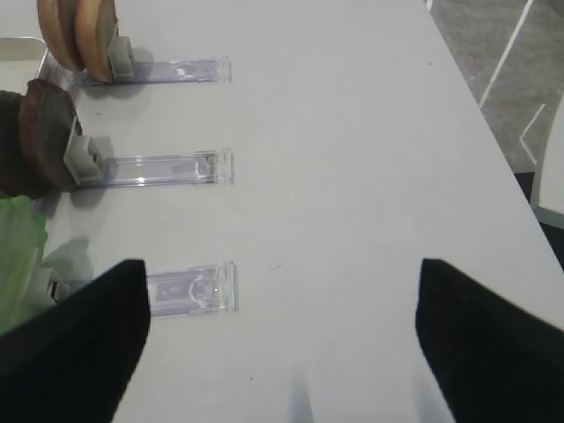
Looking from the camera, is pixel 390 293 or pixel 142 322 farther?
pixel 390 293

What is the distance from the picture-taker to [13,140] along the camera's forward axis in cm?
29.4

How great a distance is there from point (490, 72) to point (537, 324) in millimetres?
1854

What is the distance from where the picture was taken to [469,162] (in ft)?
1.365

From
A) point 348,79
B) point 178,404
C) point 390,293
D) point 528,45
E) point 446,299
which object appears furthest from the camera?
point 528,45

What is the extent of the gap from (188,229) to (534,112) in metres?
1.634

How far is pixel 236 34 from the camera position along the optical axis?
0.518 metres

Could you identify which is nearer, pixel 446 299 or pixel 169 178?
pixel 446 299

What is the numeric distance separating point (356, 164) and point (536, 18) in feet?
6.593

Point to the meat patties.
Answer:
[40, 133]

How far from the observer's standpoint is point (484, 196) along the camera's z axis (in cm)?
39.2

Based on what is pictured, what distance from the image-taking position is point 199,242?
33.6 cm

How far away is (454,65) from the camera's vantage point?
507 mm

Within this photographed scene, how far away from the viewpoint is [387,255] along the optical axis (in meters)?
0.344

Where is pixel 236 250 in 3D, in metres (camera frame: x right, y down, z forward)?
(-0.037, 0.041, 0.334)

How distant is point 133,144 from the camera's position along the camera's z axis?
0.398 metres

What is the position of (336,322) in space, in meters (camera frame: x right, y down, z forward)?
(0.037, 0.088, 0.306)

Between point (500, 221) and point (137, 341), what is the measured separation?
0.345 m
